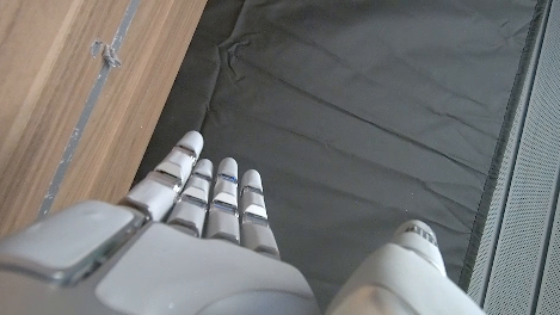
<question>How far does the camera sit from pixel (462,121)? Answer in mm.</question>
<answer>Approx. 739 mm</answer>
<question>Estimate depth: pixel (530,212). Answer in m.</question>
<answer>Approx. 1.25 m</answer>
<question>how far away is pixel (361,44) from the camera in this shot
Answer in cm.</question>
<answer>Approx. 67 cm</answer>
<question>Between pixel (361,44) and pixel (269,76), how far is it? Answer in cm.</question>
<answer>Approx. 24 cm</answer>
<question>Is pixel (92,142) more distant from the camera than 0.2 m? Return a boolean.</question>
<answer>True</answer>
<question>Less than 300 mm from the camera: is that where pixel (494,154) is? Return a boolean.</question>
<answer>False</answer>
